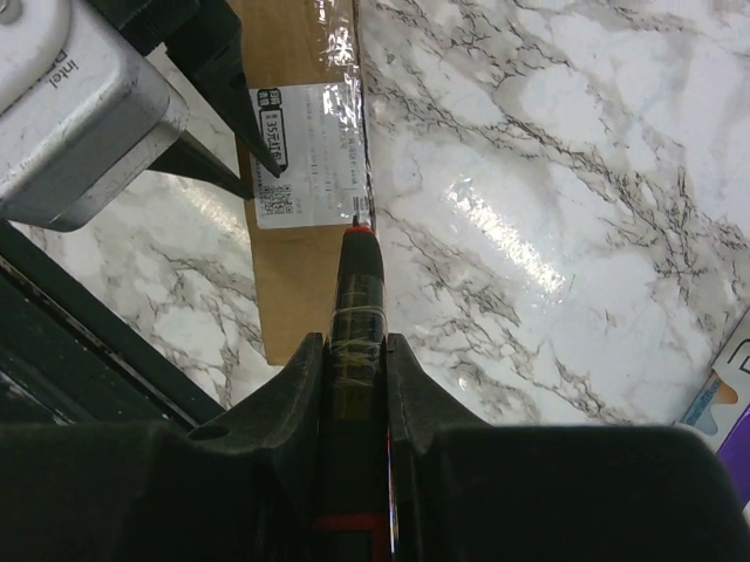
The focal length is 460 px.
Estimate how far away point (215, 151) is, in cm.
32.5
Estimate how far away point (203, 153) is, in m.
0.201
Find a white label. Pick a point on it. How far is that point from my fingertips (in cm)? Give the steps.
Where the fingertips would meet: at (359, 344), depth ≈ 14.9 cm
White label: at (311, 123), depth ≈ 24.8 cm
Ahead = object depth - fingertip depth = 24.8 - 14.9 = 9.9 cm
Right of the fingertips ≈ -3.0 cm
Down from the fingertips ≈ -10.6 cm
Straight-line distance = √(ahead² + right² + down²) = √(9.9² + (-3.0)² + (-10.6)²) = 14.8 cm
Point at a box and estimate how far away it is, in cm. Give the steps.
Pixel: (298, 41)
Edges: (253, 182), (365, 172)
Size in pixels = √((365 - 253)² + (182 - 172)²) = 112 px
True size ≈ 6.2 cm
Distance from the camera = focal length · true size / size in pixels = 460 · 6.2 / 112 = 25.5 cm
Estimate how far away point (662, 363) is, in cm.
34.4
